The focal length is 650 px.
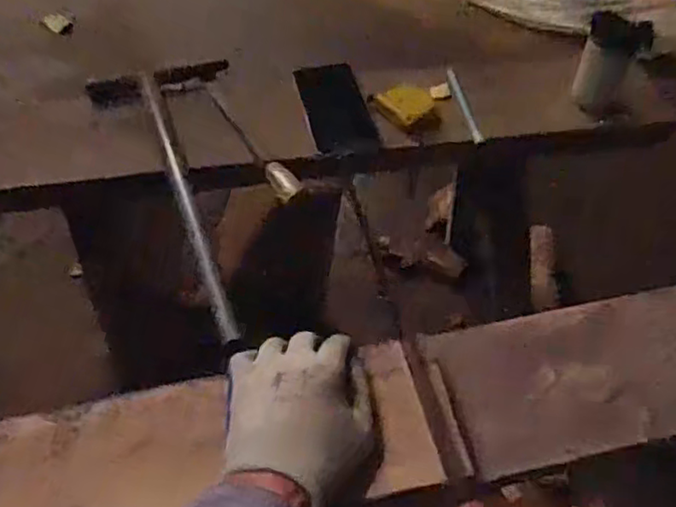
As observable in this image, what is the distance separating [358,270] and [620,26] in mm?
411

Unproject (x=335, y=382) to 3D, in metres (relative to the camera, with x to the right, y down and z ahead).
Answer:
(-0.001, 0.087, 0.440)

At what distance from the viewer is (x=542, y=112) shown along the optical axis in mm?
815

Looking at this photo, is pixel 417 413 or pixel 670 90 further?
pixel 670 90

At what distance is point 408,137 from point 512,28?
190mm

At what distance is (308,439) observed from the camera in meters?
0.417

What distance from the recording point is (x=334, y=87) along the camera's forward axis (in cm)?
78.8

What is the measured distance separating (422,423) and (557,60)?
51.7 cm

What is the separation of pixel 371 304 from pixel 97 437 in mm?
385

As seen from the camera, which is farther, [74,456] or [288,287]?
[288,287]

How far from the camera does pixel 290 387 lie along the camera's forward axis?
0.444 m

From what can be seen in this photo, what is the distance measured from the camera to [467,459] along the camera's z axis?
45.9cm

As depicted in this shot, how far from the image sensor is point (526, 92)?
81.3 centimetres

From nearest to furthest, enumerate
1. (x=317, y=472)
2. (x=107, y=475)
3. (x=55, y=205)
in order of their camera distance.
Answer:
(x=317, y=472)
(x=107, y=475)
(x=55, y=205)

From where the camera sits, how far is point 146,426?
48.6 centimetres

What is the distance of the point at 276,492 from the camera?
0.390 meters

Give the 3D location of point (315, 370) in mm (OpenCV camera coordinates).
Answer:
(-15, 80, 448)

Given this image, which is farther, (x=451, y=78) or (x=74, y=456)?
(x=451, y=78)

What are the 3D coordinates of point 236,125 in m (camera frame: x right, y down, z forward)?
(-0.116, -0.146, 0.745)

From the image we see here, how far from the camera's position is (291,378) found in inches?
17.64

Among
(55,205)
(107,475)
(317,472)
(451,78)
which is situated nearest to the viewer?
(317,472)

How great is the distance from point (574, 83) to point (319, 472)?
59.3cm

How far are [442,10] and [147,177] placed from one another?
0.418 meters
